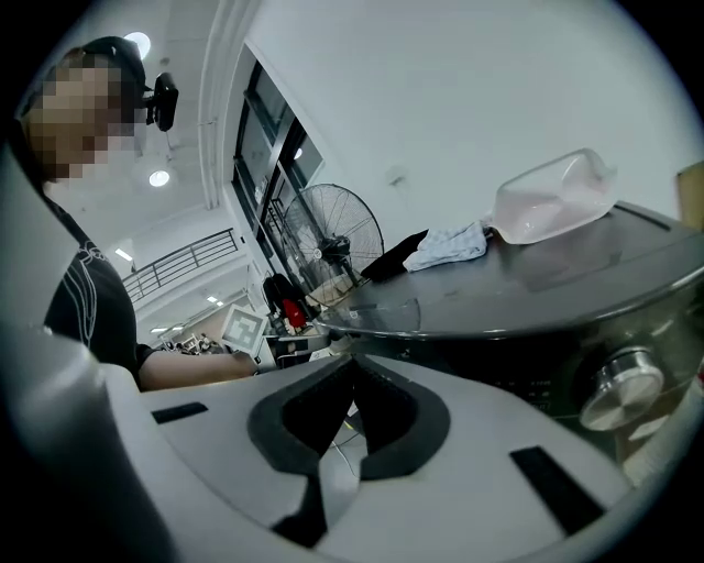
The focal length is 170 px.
The camera depth at the point at (328, 188) is 84.6 centimetres.
A straight line from the point at (414, 321) to the point at (286, 191) would be 273.7 centimetres long.
The photo places the point at (409, 185) at a depth of 79.3 centimetres.
